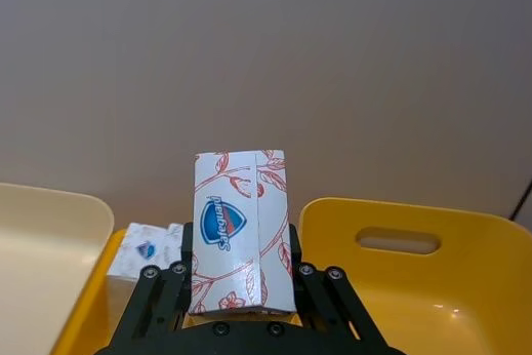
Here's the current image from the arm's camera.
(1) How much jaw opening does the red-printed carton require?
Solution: ~3.4 centimetres
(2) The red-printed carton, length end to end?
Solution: ~5.7 centimetres
